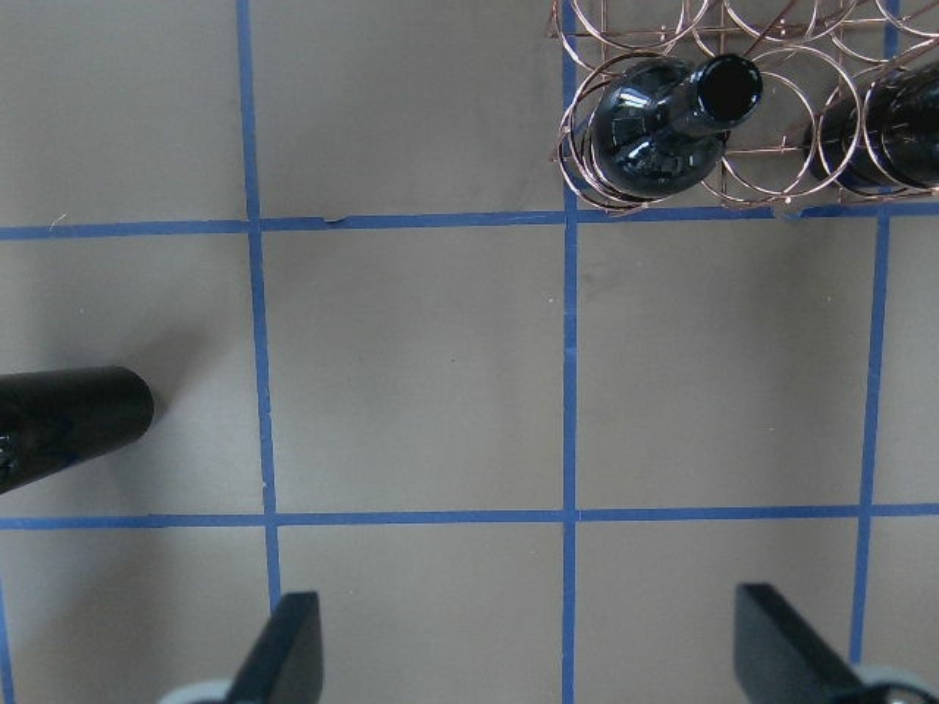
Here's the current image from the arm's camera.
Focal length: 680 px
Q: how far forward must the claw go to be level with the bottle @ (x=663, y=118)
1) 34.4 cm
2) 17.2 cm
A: 2) 17.2 cm
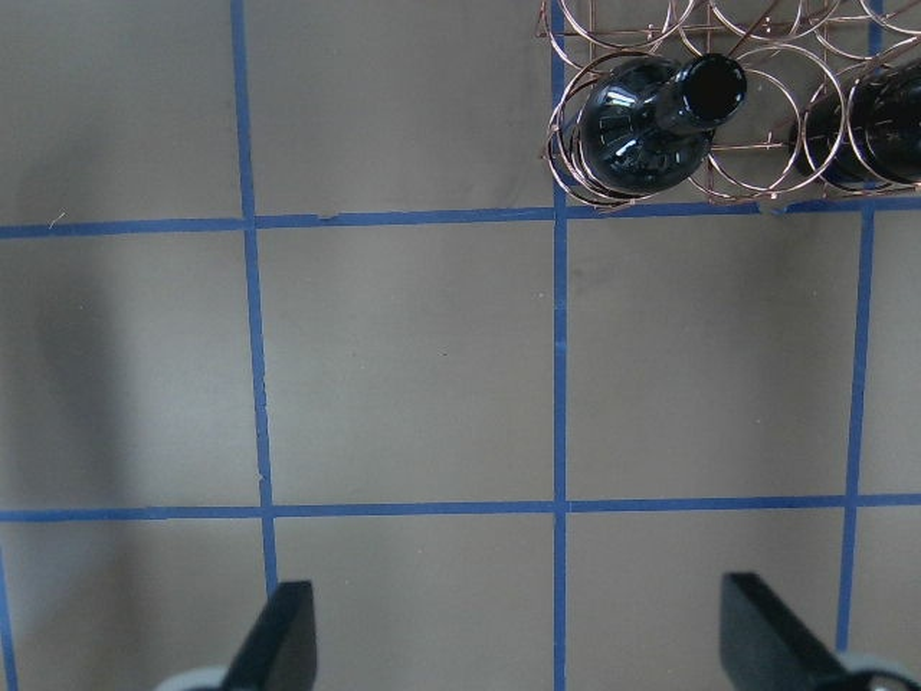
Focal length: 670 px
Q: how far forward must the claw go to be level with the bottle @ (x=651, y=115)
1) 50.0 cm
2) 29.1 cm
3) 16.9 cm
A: 3) 16.9 cm
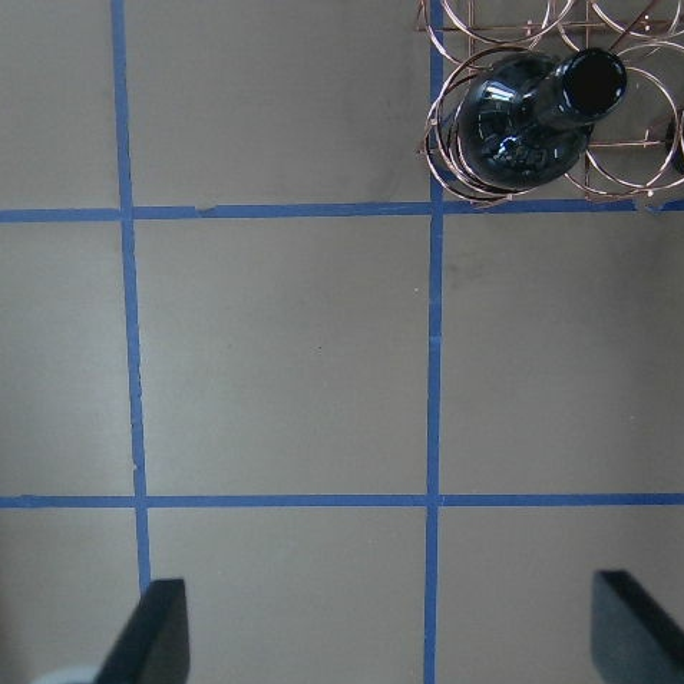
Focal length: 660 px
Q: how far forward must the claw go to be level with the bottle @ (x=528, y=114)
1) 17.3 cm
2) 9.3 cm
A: 1) 17.3 cm
